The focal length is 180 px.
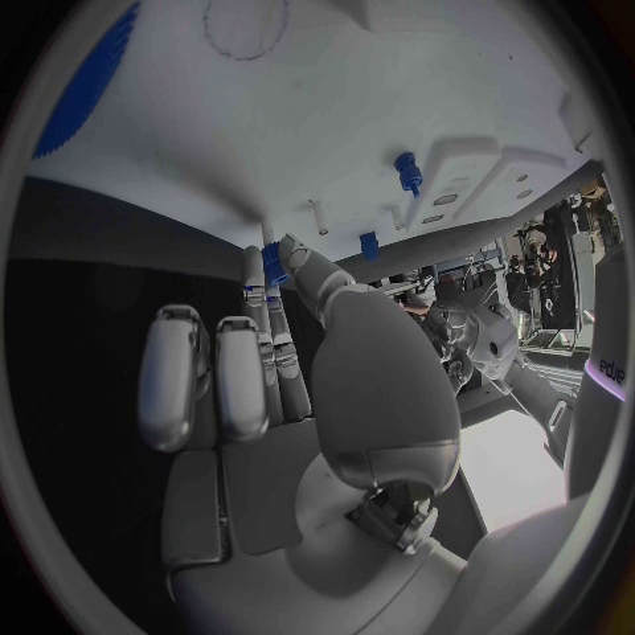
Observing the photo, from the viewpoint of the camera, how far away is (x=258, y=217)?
4.66 inches

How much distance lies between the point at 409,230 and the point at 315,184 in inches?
5.57

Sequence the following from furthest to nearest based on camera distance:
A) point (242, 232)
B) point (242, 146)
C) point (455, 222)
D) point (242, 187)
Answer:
point (455, 222) > point (242, 232) > point (242, 187) > point (242, 146)

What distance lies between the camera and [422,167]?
91 mm

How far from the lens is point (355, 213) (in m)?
0.144

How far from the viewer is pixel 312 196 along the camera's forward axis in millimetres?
111

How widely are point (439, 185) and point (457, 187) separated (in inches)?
0.82

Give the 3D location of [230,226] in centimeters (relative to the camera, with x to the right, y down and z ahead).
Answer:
(-6.0, -5.3, 11.7)

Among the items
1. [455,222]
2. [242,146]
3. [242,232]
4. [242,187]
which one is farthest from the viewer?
[455,222]

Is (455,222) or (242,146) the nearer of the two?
(242,146)

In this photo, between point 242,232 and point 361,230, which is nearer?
point 242,232

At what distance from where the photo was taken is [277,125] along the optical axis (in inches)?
2.24

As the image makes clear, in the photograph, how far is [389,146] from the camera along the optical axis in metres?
0.075

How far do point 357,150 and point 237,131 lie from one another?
6.1cm

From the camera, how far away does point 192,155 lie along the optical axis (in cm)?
5.5

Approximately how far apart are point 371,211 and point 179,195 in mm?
144

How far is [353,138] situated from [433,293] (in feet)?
5.114

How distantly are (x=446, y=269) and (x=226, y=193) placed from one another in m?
1.421

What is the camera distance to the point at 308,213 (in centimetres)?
13.0

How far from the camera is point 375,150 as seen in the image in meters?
0.078

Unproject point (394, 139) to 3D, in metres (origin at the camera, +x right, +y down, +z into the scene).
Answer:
(0.044, -0.076, 0.071)

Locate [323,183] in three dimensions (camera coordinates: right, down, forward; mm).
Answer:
(7, -67, 100)

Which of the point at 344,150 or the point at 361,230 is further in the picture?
the point at 361,230
